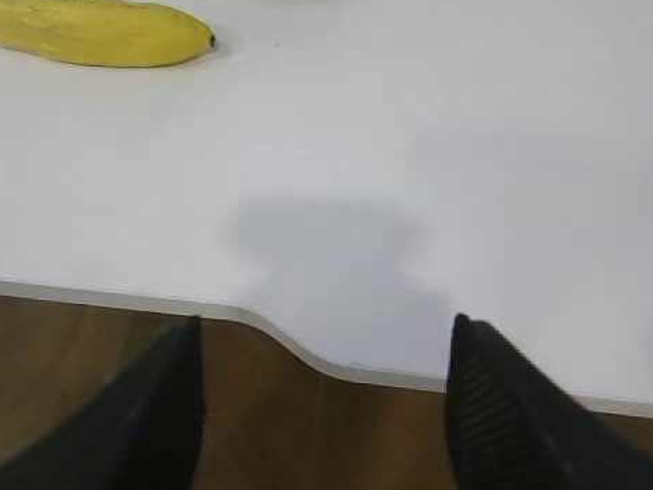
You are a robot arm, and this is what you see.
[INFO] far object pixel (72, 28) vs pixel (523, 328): Pixel (72, 28).
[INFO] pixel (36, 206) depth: 37.0 centimetres.
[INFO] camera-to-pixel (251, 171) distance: 38.6 centimetres.
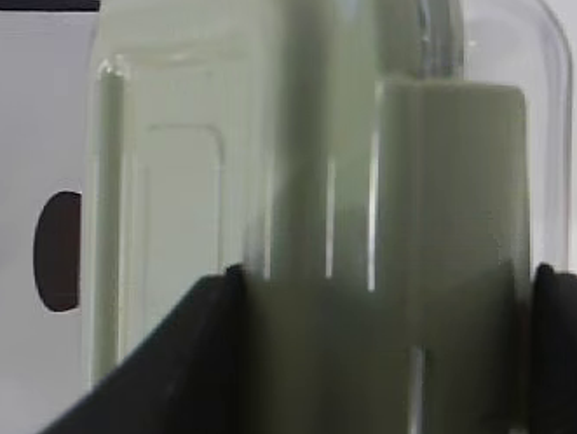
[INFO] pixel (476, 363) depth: 11.0 centimetres.
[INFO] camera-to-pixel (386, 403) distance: 10.8 centimetres.
